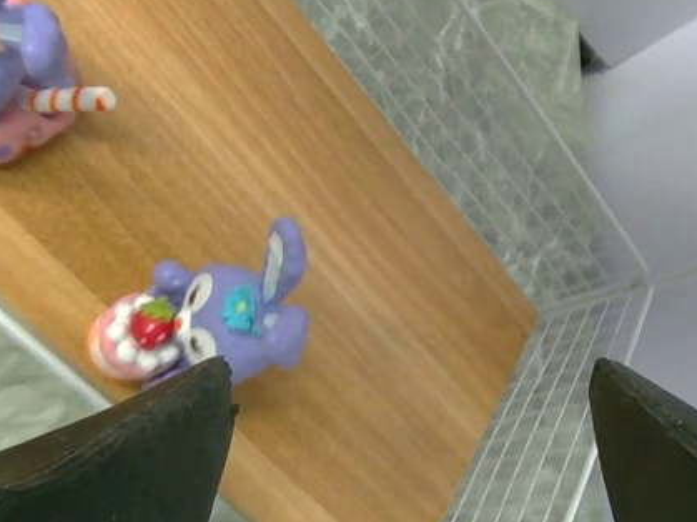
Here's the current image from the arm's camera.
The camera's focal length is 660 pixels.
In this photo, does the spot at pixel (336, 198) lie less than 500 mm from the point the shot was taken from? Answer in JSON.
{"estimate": true}
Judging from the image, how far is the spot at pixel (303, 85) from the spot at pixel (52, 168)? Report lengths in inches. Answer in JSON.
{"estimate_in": 4.8}
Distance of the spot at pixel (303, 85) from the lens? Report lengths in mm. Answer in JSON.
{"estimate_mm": 311}
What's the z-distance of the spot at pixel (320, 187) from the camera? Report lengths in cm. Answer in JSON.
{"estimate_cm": 29.9}
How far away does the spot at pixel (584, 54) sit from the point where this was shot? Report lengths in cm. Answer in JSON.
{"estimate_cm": 54.3}
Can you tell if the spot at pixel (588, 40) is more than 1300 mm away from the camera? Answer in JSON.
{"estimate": false}
